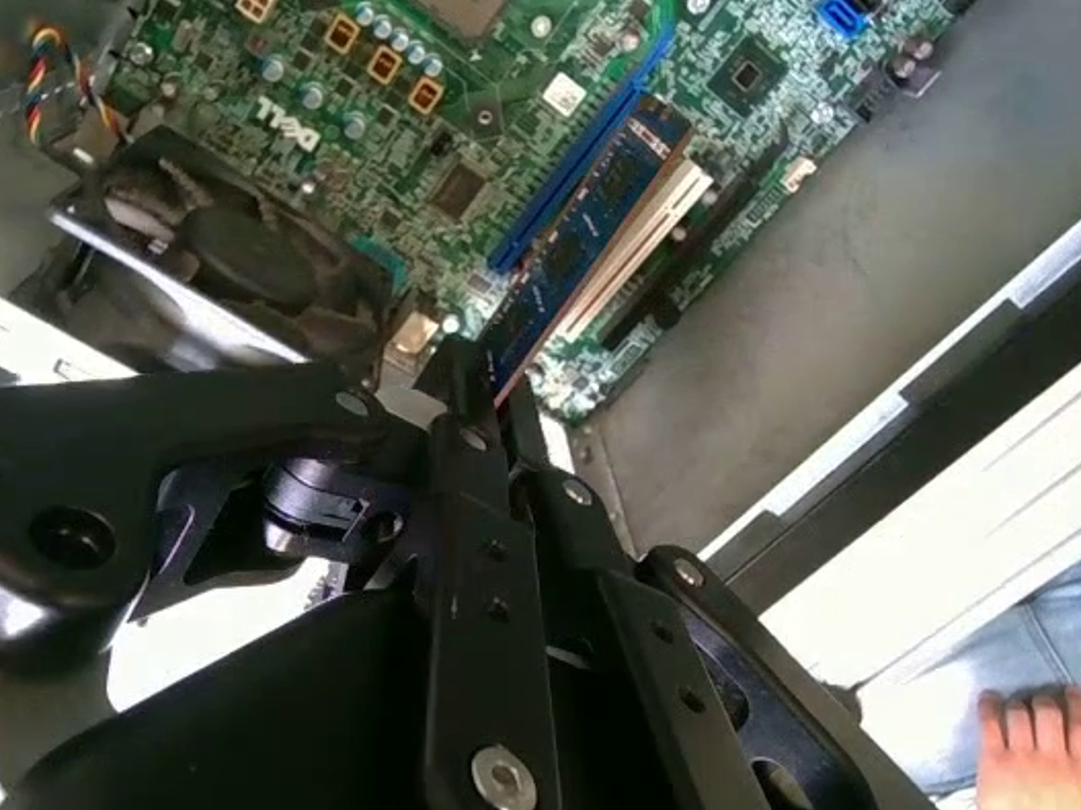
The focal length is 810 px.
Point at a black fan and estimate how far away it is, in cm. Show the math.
Position in the image: (286, 290)
Endpoints: (95, 176), (375, 362)
Span in pixels = sqrt((375 - 95)**2 + (362 - 176)**2) = 336 px
True span ~ 8.9 cm
Depth = focal length * true span / span in pixels = 810 * 8.9 / 336 = 21.5 cm
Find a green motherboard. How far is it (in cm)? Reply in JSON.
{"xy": [405, 83], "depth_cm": 30.6}
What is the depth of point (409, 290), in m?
0.349
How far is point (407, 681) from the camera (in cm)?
7.6
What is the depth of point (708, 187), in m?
0.323
